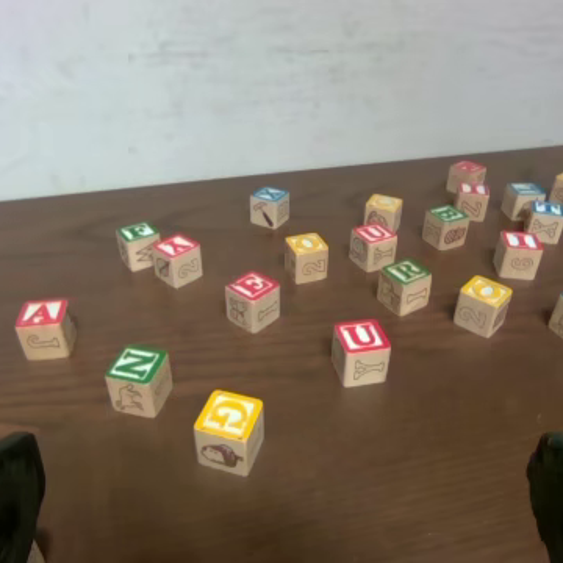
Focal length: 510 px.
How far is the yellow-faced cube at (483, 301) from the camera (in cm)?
38.0
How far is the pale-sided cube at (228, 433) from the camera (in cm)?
27.5
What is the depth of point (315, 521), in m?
0.26
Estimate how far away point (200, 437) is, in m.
0.27
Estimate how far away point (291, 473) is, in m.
0.28
